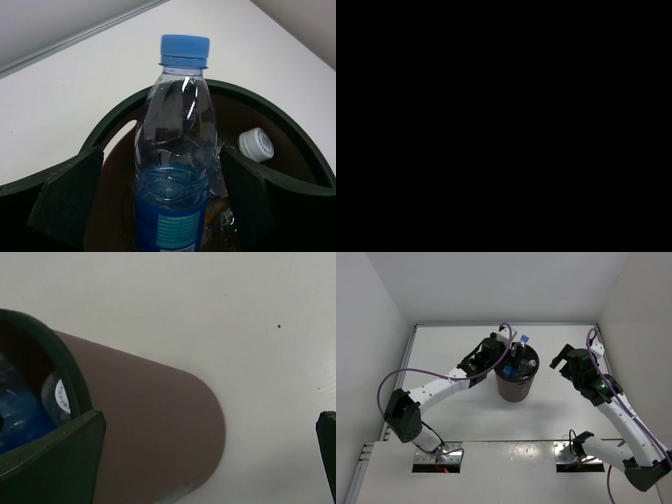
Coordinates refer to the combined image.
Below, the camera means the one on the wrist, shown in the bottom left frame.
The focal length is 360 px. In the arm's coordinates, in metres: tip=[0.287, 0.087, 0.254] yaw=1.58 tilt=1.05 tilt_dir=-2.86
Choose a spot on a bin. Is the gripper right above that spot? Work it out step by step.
Bin: pixel (146, 438)
Where the gripper would land: (315, 418)
Error right in the picture ≈ -0.091 m
Error up in the picture ≈ -0.013 m
Picture right, in the arm's axes = (cos(yaw), sin(yaw)) = (cos(1.58), sin(1.58)) = (-0.009, 1.000)
Picture up, in the arm's axes = (-sin(yaw), cos(yaw)) = (-1.000, -0.009)
Move = error right × picture right + error up × picture up = -0.091 × (-0.009, 1.000) + (-0.013) × (-1.000, -0.009) = (0.014, -0.091) m
Goal = tip + move = (0.287, 0.087) + (0.014, -0.091) = (0.301, -0.004) m
Distance to move = √(0.014² + (-0.091)²) = 0.092 m
Lined up (within 0.02 m)? 0.092 ≥ 0.02, so no
